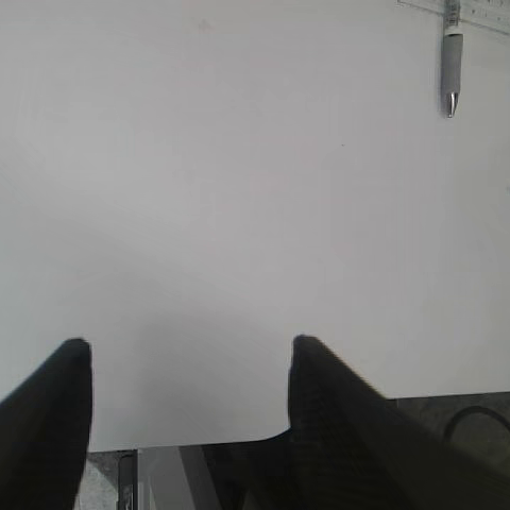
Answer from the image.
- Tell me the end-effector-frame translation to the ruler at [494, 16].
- right by 21.4 cm, then up by 8.5 cm, then forward by 29.9 cm
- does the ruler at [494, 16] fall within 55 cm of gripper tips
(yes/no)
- yes
